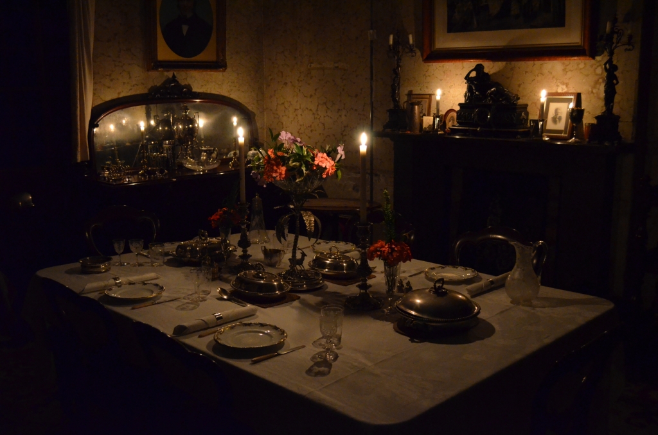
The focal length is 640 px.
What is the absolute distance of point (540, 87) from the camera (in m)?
3.83

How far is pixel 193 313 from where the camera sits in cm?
205

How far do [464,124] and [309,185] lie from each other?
6.61 ft

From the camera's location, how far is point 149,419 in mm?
1820

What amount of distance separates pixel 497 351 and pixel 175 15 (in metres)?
3.85

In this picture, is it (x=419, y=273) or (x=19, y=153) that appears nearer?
(x=419, y=273)

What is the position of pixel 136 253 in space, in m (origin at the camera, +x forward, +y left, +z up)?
(2.66, 0.80, -0.15)

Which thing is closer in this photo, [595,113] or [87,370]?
[87,370]

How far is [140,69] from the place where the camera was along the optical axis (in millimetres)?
4617

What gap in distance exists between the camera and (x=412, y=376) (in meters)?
1.59

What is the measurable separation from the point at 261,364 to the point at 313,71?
150 inches

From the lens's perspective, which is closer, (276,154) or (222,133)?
(276,154)

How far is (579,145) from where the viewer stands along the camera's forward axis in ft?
11.2

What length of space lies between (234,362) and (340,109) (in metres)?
3.56

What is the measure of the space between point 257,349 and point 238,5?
4059 mm

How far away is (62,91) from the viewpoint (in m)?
4.10

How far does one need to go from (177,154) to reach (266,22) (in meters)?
1.44

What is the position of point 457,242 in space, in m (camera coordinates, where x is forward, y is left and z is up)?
(2.72, -0.55, -0.11)

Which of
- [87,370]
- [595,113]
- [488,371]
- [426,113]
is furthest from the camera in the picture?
[426,113]

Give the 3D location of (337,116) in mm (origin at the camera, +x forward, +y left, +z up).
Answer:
(5047, -63, 796)

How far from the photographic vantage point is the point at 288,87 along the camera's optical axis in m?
5.32

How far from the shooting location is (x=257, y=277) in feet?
7.20

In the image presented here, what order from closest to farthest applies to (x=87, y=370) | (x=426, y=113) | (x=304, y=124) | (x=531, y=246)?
(x=87, y=370) < (x=531, y=246) < (x=426, y=113) < (x=304, y=124)
